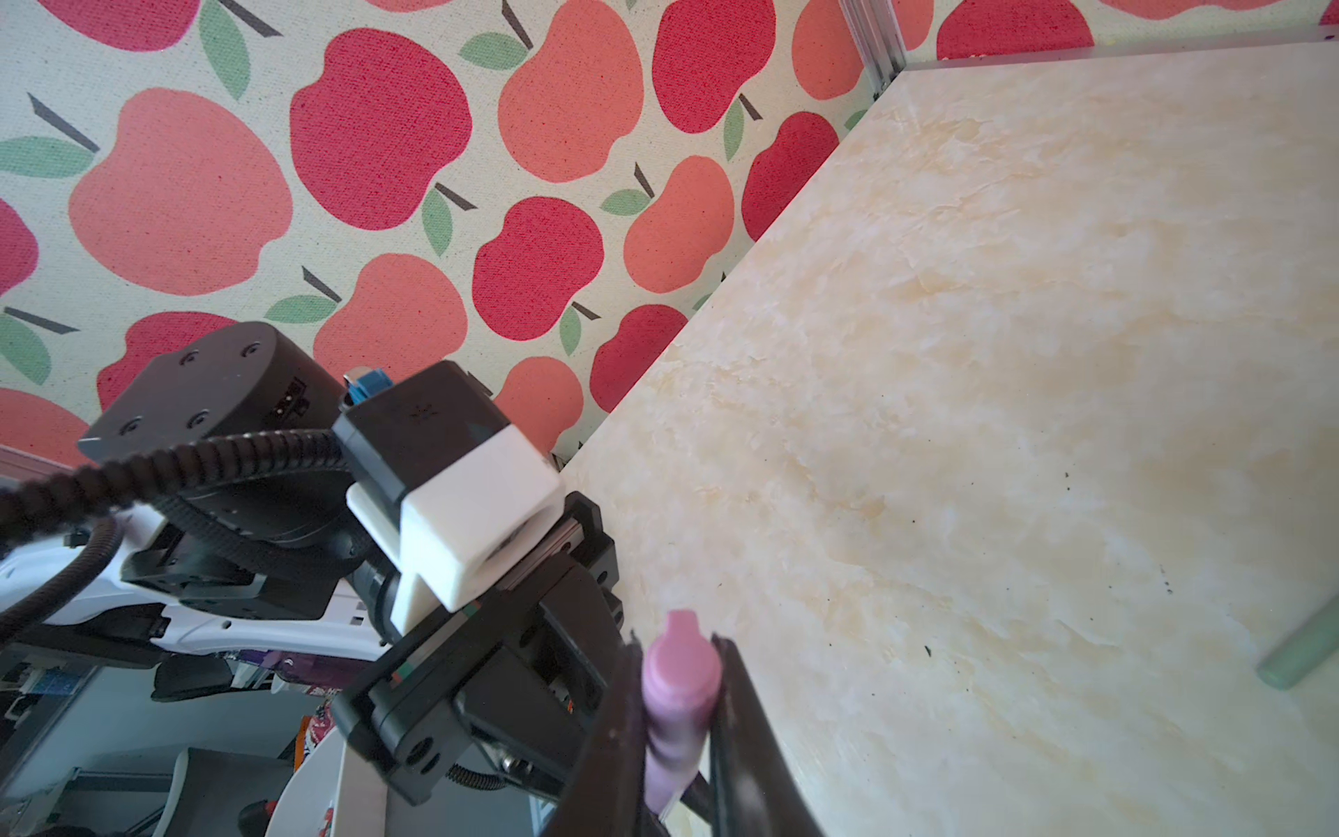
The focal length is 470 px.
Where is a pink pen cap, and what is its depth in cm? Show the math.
Location: (681, 664)
Edge pixels: (646, 712), (711, 712)
Apparent size = 711 - 646 = 65 px
Real size ~ 1.0 cm
Distance = focal length * real size / apparent size = 470 * 1.0 / 65 = 7.2 cm
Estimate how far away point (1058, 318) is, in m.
0.349
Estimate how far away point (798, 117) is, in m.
0.667
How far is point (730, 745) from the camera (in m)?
0.064
